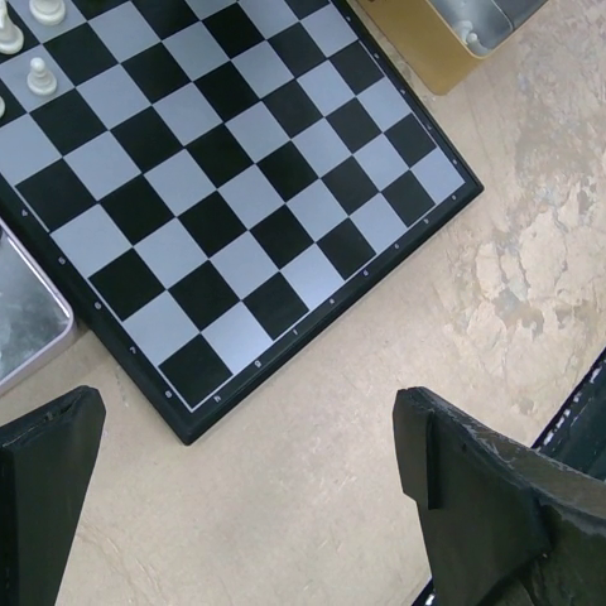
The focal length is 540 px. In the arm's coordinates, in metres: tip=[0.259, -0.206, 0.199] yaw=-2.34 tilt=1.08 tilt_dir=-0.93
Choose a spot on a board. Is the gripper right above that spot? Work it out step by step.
Board: pixel (232, 171)
Going straight down, the gripper lands at: (181, 415)
Gap right in the image ~ 0.024 m
Gap up in the image ~ 0.150 m
Image right, in the arm's axes = (cos(yaw), sin(yaw)) = (cos(-2.34), sin(-2.34)) = (-0.696, -0.718)
Image up, in the arm's axes = (-sin(yaw), cos(yaw)) = (0.718, -0.696)
Move = gap right * image right + gap up * image up = 0.024 * (-0.696, -0.718) + 0.150 * (0.718, -0.696) = (0.091, -0.122) m
New position = tip + move = (0.259, -0.206) + (0.091, -0.122) = (0.350, -0.328) m
Length of the move = sqrt(0.091**2 + (-0.122)**2) = 0.152 m
Lined up (within 0.02 m)? 0.152 >= 0.02, so no
